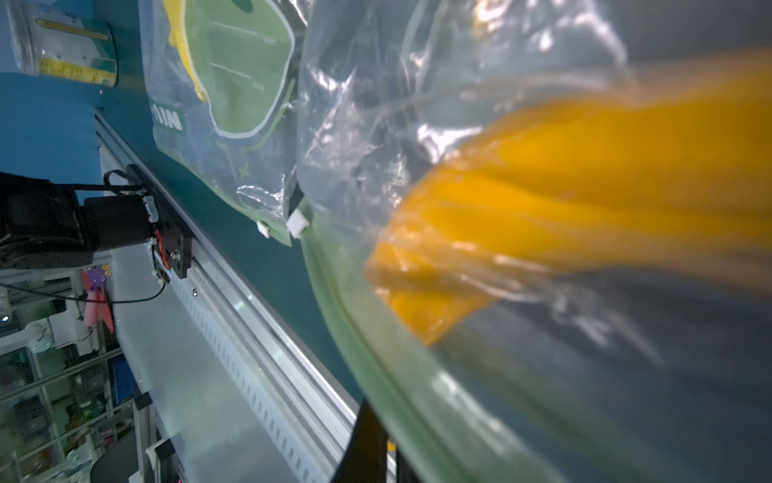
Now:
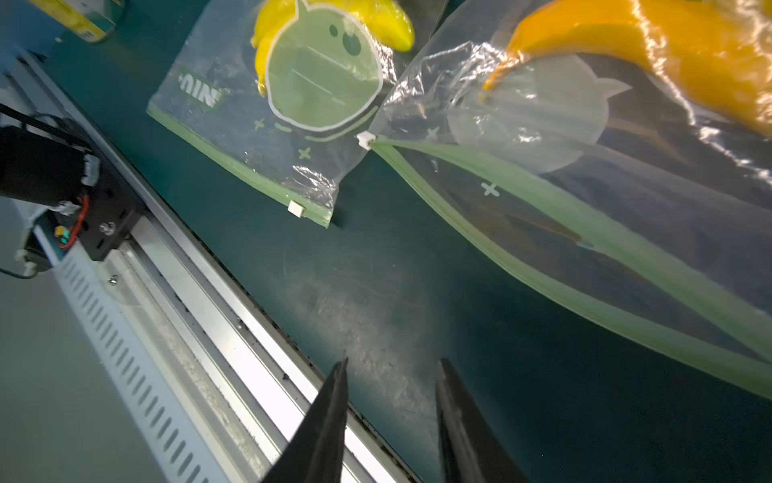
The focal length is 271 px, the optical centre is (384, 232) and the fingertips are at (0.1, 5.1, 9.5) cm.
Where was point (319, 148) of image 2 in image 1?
[254, 159]
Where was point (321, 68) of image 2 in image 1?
[234, 47]
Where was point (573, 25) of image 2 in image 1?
out of view
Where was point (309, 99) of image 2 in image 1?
[234, 96]
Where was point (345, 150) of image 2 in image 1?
[277, 146]
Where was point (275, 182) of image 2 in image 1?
[238, 205]
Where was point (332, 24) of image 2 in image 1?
out of view
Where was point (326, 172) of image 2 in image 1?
[267, 185]
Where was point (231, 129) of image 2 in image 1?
[197, 152]
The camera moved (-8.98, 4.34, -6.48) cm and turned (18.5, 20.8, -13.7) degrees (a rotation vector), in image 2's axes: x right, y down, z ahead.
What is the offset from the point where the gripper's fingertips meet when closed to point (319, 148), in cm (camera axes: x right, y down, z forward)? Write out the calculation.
Same point in image 1: (254, 159)
Lens distortion: small
With the camera's turn undone = (254, 159) rotated by (-18.5, -20.8, 13.7) degrees = (132, 193)
Parallax in x = 132 - 319 = -187 px
Pixels from centre = 132 - 384 = -252 px
Depth = (focal length * move right - pixels from centre * move ahead) / parallax = (271 * (-8.98) - (-252) * (-6.48)) / (-187) = (-2433.58 - 1632.96) / (-187) = -4066.54 / (-187) = 21.7 cm
Right of the camera ≈ -5.2 cm
Down from the camera ≈ -6.2 cm
Offset = (right, down, depth) - fingertips = (-5.2, -6.2, 21.7) - (0.1, 5.1, 9.5) = (-5.3, -11.3, 12.2) cm
Would the fingertips close on that exact spot? no
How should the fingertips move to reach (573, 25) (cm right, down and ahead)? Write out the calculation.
Same point in image 1: out of view, so can't triangulate
Depth ≈ 15.4 cm
Right of the camera ≈ 10.8 cm
Down from the camera ≈ -11.0 cm
Offset = (right, down, depth) - fingertips = (10.8, -11.0, 15.4) - (0.1, 5.1, 9.5) = (10.7, -16.1, 5.9) cm
Would the fingertips close on that exact spot? no
